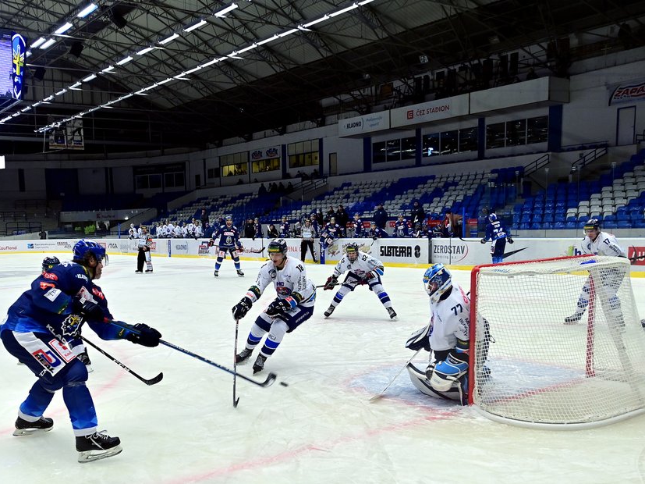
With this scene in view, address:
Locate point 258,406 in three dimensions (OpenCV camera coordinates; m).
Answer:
(-0.52, 1.33, 4.12)

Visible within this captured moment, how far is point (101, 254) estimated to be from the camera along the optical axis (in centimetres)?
348

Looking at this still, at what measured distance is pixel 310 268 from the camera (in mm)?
16169

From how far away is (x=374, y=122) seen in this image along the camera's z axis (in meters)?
24.4

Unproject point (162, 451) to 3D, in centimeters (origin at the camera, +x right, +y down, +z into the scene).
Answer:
(-105, 137, 332)

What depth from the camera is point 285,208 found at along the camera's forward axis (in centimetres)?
2811

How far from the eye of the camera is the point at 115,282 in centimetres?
1320

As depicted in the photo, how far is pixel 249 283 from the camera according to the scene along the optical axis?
40.4 ft

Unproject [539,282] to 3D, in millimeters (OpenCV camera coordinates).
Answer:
(2026, 383, 4771)

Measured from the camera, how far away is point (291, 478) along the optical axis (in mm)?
2936

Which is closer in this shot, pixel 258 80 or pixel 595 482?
pixel 595 482

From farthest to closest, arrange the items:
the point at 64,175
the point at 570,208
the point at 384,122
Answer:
the point at 64,175
the point at 384,122
the point at 570,208

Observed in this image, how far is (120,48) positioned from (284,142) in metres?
11.0

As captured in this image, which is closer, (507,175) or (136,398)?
(136,398)

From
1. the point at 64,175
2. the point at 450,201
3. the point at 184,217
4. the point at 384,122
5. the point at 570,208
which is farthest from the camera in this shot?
the point at 64,175

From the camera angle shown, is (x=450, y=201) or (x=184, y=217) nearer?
(x=450, y=201)

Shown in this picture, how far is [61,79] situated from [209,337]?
33566 mm

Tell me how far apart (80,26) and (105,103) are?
9.38 m

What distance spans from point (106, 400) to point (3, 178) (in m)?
43.6

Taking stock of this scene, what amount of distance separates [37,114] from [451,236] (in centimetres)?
2820

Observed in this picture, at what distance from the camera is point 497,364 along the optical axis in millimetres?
4960

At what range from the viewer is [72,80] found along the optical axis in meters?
34.4

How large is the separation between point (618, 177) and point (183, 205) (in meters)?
29.4
